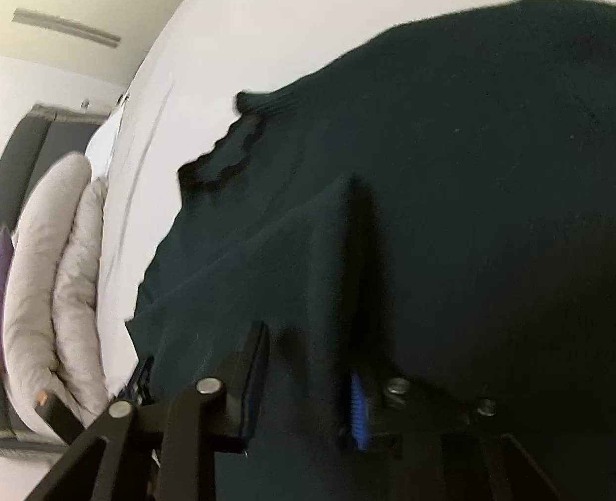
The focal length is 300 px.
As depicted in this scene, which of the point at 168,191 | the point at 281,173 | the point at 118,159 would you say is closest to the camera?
the point at 281,173

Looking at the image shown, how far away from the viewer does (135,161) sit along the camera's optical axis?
1.654 feet

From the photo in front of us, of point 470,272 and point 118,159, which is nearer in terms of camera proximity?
point 470,272

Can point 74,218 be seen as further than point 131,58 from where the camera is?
No

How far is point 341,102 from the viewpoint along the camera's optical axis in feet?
0.459

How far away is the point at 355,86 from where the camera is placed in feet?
0.435

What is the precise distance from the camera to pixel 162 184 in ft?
1.105

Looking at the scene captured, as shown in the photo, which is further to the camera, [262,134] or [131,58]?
[131,58]

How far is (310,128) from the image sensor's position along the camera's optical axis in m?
0.154

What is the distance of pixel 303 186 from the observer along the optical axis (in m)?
0.150

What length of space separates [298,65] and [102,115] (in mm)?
2036

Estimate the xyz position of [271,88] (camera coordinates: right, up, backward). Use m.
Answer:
(-0.026, 0.114, -0.191)

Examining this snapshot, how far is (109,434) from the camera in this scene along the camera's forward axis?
54 mm

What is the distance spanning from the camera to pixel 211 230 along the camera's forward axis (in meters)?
0.208

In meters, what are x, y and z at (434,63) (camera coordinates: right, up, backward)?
(0.054, 0.079, -0.103)

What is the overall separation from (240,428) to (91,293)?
2.742 ft

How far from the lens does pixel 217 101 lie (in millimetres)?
258

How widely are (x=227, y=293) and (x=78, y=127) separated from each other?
198.2 cm

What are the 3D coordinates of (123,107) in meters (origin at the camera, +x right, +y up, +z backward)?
(-0.843, 0.654, -1.087)

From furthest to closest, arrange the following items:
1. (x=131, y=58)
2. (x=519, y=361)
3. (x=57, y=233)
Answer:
(x=131, y=58), (x=57, y=233), (x=519, y=361)

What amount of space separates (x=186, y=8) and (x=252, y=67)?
789 mm
